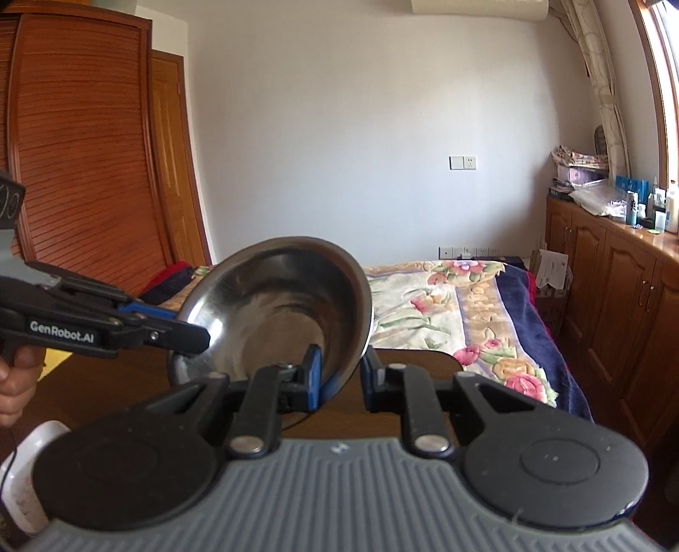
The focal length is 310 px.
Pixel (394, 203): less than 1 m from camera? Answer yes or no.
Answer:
no
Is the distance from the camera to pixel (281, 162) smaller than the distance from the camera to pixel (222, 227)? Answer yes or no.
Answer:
yes
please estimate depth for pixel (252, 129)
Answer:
The scene depth at pixel (252, 129) is 2.01 m.
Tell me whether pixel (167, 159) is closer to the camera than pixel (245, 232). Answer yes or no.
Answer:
yes
